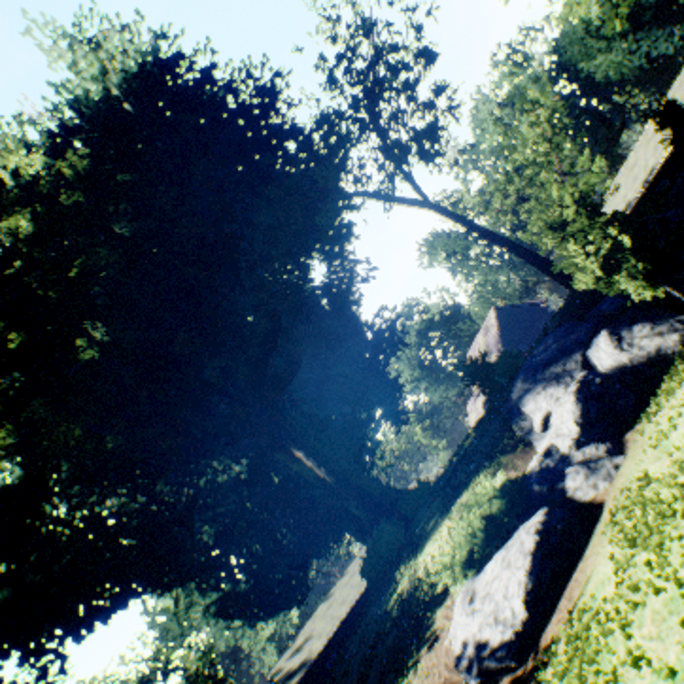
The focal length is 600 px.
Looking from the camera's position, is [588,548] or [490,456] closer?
[588,548]

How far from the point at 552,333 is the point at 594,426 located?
17.8ft

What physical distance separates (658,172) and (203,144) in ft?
103

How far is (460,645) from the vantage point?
1289 centimetres

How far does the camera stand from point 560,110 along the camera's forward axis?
6576cm

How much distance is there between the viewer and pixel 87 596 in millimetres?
26461

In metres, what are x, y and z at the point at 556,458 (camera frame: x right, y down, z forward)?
(5.45, 2.87, 15.35)

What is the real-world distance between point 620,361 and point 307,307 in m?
29.7

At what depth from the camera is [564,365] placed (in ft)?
57.4

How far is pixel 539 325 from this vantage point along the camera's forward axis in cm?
7334

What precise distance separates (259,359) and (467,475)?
16.4m

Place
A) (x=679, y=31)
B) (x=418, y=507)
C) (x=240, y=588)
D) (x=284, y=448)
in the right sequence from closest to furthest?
(x=418, y=507), (x=284, y=448), (x=240, y=588), (x=679, y=31)

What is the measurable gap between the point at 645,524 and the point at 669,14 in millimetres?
79604

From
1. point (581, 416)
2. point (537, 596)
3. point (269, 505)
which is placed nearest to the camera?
point (537, 596)

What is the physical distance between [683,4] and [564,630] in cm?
8350

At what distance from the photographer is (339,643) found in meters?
49.0

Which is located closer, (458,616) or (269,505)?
(458,616)

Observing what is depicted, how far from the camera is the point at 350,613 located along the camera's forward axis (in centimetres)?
5027

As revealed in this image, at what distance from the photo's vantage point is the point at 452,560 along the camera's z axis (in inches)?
573

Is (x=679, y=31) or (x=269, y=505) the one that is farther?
(x=679, y=31)

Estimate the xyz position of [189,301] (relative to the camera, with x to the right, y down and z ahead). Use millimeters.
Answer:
(-7174, -2066, 29157)

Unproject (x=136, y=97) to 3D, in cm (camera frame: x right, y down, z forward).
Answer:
(-878, -1061, 2562)

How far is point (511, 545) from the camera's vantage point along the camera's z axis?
1369cm
